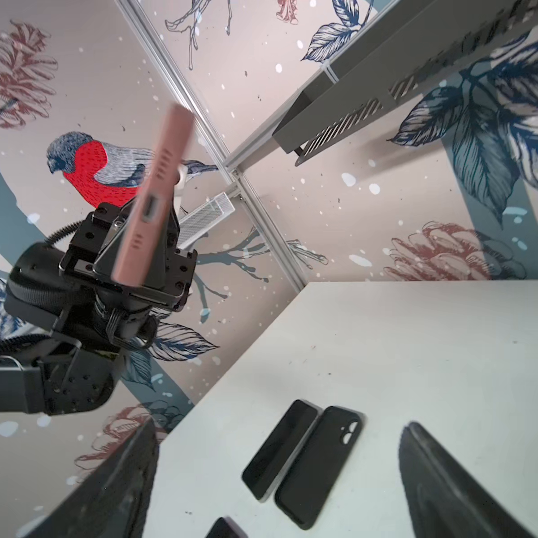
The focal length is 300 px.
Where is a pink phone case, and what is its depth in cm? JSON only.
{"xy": [150, 211], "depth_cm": 11.7}
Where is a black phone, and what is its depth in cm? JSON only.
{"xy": [314, 469], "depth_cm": 41.9}
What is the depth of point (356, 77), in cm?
32.6
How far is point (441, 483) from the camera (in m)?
0.069
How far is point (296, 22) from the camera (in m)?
0.528
